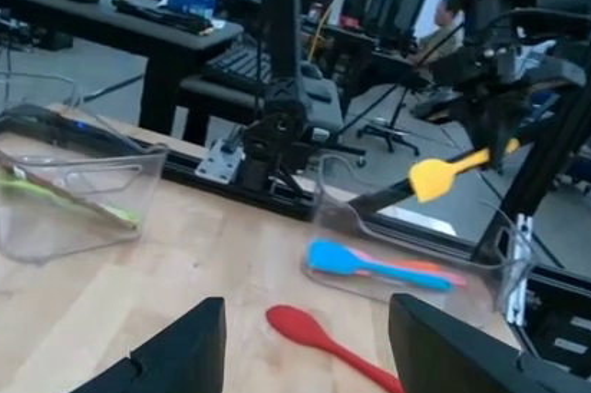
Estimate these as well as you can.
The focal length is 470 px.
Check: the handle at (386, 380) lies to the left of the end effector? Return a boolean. False
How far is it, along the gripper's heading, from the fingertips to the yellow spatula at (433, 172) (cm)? Around 36.8 centimeters forward.
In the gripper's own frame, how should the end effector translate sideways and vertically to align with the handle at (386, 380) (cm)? To center the handle at (386, 380) on the tool axis, the gripper moves 10.0 centimeters right and 20.9 centimeters down.
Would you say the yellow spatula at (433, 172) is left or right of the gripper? That's right.
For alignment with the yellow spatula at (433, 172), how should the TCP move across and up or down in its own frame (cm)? The gripper should go 16.5 centimeters right and 5.1 centimeters down.
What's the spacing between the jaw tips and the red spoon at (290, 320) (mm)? That's about 351 millimeters.
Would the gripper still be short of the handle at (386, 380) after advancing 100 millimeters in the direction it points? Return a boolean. True
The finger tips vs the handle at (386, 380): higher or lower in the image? The finger tips are higher in the image.
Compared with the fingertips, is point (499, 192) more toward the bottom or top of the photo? Point (499, 192) is closer to the top edge than the fingertips.
